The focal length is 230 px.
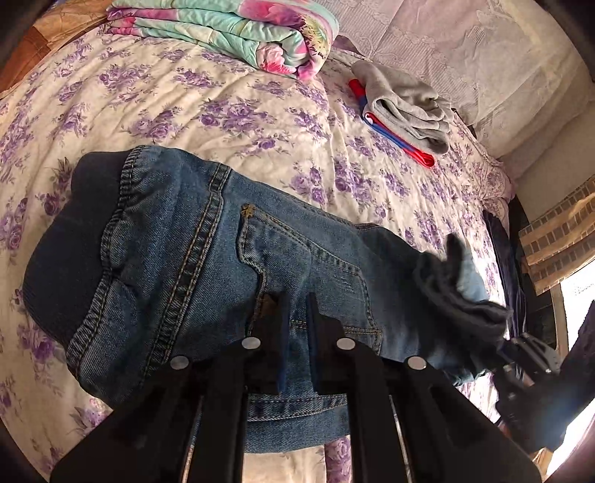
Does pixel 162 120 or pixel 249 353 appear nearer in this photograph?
pixel 249 353

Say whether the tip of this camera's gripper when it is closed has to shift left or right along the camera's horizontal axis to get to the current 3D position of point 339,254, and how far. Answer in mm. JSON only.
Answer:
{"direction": "right", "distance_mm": 31}

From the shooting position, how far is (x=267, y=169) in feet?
0.605

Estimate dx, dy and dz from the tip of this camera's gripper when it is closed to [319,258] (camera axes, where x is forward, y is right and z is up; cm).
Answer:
(1.2, 1.5, 2.6)

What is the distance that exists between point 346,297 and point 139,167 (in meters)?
0.142

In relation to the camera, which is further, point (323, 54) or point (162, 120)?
point (323, 54)

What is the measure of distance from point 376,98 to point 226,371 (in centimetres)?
40.9

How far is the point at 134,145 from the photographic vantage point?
0.135 meters

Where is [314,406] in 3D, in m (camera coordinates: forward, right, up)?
(0.091, 0.009, -0.079)

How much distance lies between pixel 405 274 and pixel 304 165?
0.458ft

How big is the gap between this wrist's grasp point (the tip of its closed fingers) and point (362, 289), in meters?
0.056

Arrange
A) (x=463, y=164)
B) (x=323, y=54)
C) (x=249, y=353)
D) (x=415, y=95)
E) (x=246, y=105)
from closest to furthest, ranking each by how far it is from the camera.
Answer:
(x=249, y=353) → (x=246, y=105) → (x=323, y=54) → (x=415, y=95) → (x=463, y=164)

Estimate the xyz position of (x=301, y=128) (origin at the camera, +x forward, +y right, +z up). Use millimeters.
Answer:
(231, 7, 128)

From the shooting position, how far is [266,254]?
116 millimetres

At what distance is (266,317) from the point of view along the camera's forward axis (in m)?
0.091

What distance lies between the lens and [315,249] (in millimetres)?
143

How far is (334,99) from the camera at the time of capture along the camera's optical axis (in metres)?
0.342

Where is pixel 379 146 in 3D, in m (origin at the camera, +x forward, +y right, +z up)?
(0.341, 0.139, 0.163)

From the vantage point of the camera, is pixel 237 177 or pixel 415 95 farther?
pixel 415 95

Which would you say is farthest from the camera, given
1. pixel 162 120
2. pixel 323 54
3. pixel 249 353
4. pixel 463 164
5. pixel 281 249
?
pixel 463 164

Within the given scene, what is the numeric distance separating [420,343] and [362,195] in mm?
174

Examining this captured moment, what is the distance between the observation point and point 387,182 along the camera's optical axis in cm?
30.0

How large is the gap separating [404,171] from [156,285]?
389mm

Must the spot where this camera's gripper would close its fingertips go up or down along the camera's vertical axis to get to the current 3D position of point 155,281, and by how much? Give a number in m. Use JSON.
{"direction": "up", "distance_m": 0.020}

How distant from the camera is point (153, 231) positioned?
0.079 m

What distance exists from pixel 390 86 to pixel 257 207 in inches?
17.75

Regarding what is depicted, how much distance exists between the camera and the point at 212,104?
0.190m
